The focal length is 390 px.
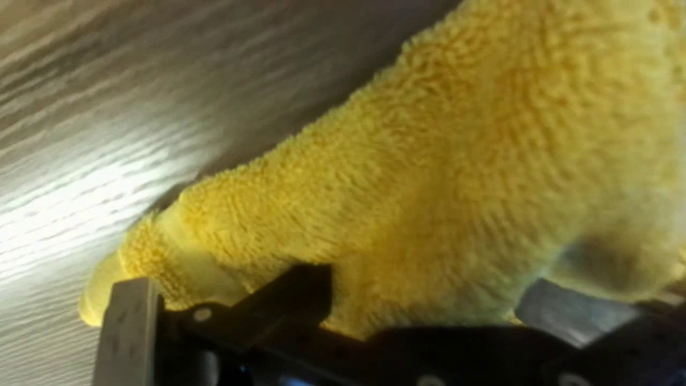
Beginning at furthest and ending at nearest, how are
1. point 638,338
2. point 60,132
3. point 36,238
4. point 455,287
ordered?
1. point 36,238
2. point 60,132
3. point 455,287
4. point 638,338

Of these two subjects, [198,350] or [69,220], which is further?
[69,220]

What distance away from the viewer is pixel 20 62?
0.112m

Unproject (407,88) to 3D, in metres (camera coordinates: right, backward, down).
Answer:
(0.016, -0.102, -0.027)

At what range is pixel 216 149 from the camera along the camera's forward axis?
0.402 ft

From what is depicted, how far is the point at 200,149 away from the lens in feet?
0.403

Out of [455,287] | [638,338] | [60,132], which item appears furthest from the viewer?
[60,132]

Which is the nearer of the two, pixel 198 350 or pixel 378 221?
pixel 198 350

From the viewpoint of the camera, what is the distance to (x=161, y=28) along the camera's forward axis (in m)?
0.105

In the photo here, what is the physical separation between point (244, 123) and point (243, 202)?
0.024 meters

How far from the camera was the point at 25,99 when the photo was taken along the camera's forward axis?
11.7cm

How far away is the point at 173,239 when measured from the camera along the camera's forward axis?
0.414 feet

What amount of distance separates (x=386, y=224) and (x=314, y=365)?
4.8 centimetres

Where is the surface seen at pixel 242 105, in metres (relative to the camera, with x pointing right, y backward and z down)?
(-0.029, -0.114, -0.026)

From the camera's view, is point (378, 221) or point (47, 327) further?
point (47, 327)

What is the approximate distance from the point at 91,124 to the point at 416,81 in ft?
0.321

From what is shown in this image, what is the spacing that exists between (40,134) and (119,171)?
0.082ft

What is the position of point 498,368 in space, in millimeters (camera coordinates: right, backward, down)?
(31, -79, 35)

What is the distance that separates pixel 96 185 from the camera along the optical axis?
13.1 centimetres

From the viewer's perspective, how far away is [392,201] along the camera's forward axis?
0.366ft

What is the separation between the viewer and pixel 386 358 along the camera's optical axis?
0.252ft

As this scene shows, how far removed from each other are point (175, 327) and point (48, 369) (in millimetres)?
149

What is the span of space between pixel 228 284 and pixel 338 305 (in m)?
0.038
